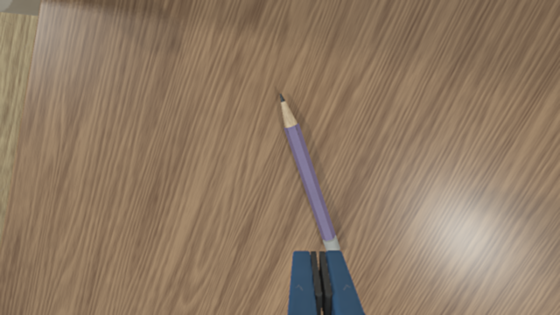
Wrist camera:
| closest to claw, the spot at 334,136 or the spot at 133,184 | The spot at 334,136. |
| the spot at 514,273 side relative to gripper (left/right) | Right. |
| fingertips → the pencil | 94 mm. |
